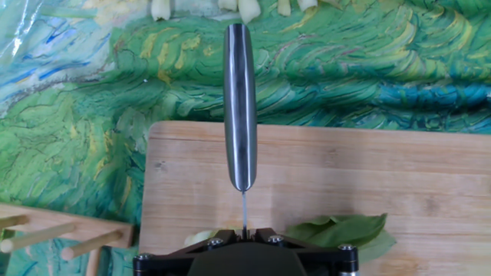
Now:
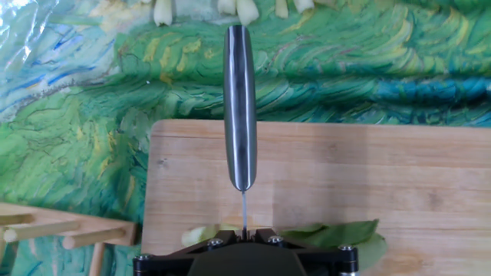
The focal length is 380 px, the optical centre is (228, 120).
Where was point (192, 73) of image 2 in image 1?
[191, 70]
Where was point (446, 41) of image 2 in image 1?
[448, 45]
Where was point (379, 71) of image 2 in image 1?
[381, 73]
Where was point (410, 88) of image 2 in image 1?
[412, 93]
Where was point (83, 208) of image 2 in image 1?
[78, 209]
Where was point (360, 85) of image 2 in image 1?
[362, 89]
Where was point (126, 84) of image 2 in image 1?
[123, 82]
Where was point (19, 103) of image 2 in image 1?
[10, 98]
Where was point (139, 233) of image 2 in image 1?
[136, 235]
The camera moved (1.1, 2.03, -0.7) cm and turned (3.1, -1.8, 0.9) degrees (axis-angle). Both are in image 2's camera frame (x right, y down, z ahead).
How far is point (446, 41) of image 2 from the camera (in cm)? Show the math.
In image 1: (448, 45)
Lens distortion: too large to triangulate
Depth by eye ~ 38.6 cm
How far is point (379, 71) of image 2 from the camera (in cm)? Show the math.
In image 1: (381, 73)
Lens distortion: small
Without the rotation = (381, 73) rotated by (-3.1, 1.8, -0.9) degrees = (394, 91)
Disparity in y = 91 - 71 = 20 px
Pixels from centre = 91 - 120 = -29 px
Depth = (focal length * move down - pixels from centre * move ahead) / disparity = (380 * 2.03 - (-29) * (-0.7)) / 20 = (771.4 - 20.3) / 20 = 751.1 / 20 = 37.6 cm
